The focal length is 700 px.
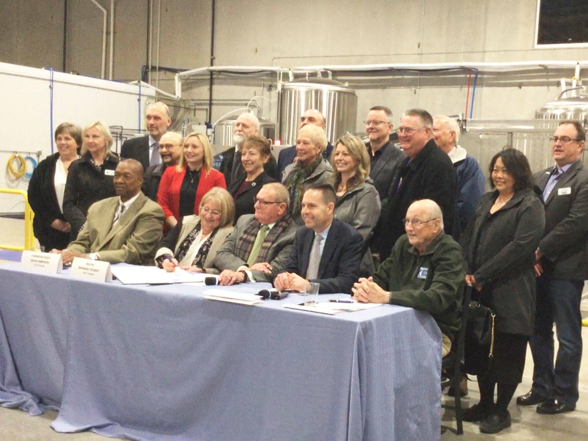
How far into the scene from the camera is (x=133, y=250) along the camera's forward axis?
392 cm

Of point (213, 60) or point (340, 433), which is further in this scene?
point (213, 60)

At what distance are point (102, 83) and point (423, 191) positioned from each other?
766 centimetres

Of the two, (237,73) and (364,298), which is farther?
(237,73)

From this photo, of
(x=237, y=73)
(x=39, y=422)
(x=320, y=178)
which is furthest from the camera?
(x=237, y=73)

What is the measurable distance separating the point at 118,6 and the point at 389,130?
29.2 ft

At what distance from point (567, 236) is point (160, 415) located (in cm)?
224

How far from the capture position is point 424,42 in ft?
30.4

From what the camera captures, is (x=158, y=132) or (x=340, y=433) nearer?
(x=340, y=433)

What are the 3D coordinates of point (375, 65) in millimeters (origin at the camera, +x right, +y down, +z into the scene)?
(1098, -2094, 9471)

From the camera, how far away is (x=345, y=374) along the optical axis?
2579mm

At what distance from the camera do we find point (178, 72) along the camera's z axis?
11.2 meters

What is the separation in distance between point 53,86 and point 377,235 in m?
7.09

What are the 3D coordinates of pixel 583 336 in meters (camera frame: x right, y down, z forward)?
(2.45, 0.98, 5.94)

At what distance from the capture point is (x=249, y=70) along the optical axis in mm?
10480

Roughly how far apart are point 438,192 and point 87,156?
7.38 ft

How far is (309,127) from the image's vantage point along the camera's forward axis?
3.95 metres

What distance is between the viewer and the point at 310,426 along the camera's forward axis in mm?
2656

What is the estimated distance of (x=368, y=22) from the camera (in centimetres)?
967

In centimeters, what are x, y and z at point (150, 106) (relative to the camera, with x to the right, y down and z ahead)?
(-102, -81, 499)

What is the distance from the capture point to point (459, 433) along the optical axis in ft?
11.1

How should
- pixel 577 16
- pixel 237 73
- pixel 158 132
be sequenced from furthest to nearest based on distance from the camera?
1. pixel 237 73
2. pixel 577 16
3. pixel 158 132

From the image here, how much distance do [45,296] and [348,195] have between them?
1.59 meters
